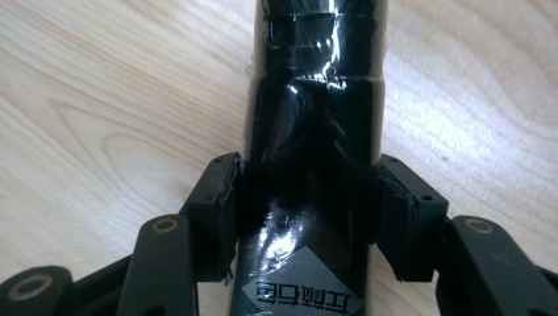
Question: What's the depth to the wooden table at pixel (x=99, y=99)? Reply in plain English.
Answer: Measured from the camera, the wooden table at pixel (x=99, y=99) is 0.13 m away.

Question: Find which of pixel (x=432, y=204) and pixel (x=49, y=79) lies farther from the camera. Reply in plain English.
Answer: For pixel (x=432, y=204) versus pixel (x=49, y=79), the deeper object is pixel (x=49, y=79).

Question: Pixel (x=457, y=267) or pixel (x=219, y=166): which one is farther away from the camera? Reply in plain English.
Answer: As for pixel (x=457, y=267) and pixel (x=219, y=166), the farther away is pixel (x=219, y=166).

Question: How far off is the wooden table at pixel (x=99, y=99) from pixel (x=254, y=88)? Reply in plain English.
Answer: Measured point to point, pixel (x=254, y=88) and the wooden table at pixel (x=99, y=99) are 0.09 m apart.

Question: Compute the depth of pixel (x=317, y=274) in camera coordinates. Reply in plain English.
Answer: The depth at pixel (x=317, y=274) is 0.08 m.

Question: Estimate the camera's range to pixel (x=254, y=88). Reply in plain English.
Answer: Judging by eye, pixel (x=254, y=88) is 0.08 m from the camera.

